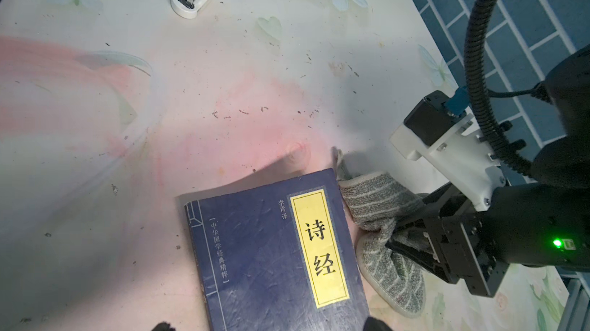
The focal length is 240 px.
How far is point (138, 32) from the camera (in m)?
0.218
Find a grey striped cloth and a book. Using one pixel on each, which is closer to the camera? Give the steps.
Grey striped cloth: at (379, 201), depth ≈ 24.6 cm
Book: at (282, 289), depth ≈ 19.4 cm
Depths: 19.4 < 24.6
Closer: book
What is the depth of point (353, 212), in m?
0.260
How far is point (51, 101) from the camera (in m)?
0.176
